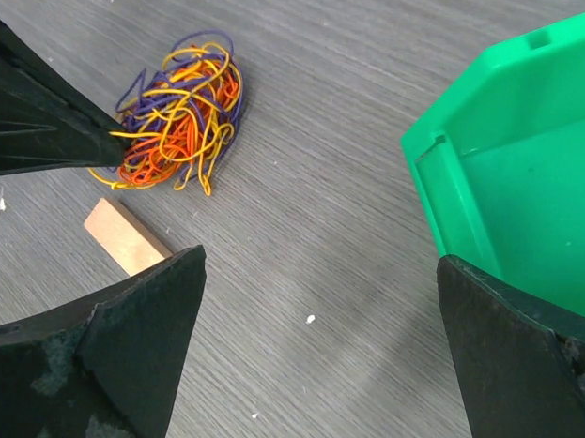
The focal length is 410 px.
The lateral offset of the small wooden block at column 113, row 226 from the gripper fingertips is fourteen centimetres to the left.
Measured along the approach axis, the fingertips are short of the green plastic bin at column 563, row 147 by seven centimetres.
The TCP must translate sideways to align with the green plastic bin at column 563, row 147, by twelve centimetres to the right.
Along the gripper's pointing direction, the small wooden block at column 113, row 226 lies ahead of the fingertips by eight centimetres.
